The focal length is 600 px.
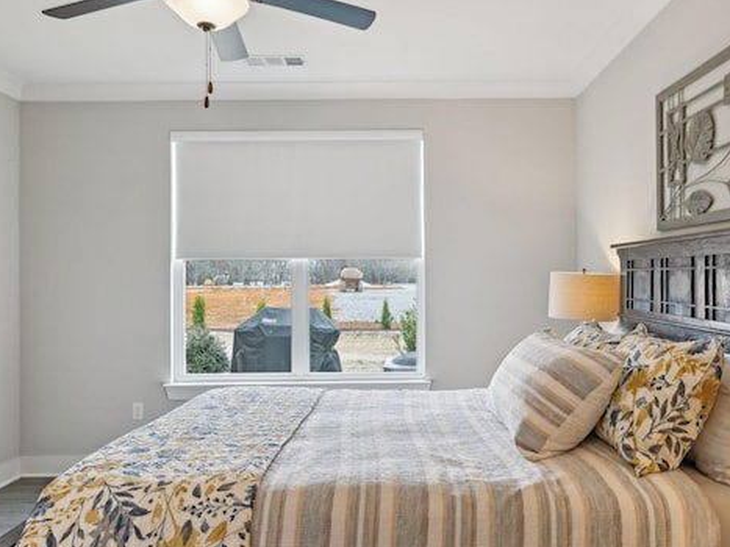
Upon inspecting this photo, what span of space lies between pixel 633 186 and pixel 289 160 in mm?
2295

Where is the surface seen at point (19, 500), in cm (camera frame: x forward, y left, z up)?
(386, 215, -142)

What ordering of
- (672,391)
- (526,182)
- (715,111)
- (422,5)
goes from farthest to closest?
(526,182) → (422,5) → (715,111) → (672,391)

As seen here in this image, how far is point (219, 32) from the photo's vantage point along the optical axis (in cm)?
267

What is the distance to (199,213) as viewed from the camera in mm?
4315

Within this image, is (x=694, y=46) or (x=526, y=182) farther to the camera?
(x=526, y=182)

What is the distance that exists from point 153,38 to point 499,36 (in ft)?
6.33

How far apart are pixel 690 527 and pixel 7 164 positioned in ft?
14.7

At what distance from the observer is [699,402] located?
167 centimetres

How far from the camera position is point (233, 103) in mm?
4303

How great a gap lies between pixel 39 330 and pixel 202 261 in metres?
1.21

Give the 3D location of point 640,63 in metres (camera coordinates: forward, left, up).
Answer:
(3.06, -1.44, 1.09)

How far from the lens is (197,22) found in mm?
2312

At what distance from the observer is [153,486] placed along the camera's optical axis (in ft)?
5.51

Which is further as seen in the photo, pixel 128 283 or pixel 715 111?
pixel 128 283

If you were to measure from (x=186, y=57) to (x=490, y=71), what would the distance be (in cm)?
189

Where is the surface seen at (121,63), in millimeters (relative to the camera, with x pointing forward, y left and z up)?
(3896, 1508, 1305)

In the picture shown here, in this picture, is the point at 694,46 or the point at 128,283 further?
the point at 128,283

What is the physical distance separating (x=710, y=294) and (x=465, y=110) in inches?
95.6

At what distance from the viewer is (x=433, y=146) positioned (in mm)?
4207

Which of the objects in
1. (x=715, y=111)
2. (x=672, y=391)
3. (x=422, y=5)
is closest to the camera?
(x=672, y=391)

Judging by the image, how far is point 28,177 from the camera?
4386 millimetres

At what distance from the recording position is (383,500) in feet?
5.24
